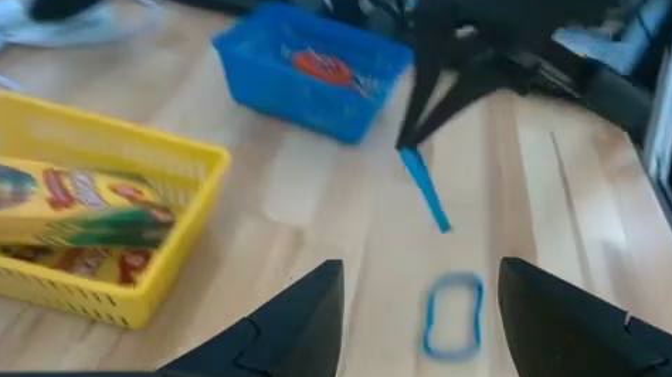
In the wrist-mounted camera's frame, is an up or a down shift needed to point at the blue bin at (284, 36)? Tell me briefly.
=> Up, in its own frame.
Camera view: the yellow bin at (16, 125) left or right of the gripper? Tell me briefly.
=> Left, no doubt.
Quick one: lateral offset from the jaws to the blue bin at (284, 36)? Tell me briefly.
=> My estimate is 11.6cm to the left.
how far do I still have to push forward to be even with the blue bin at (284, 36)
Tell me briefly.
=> Looks like 40.2cm.
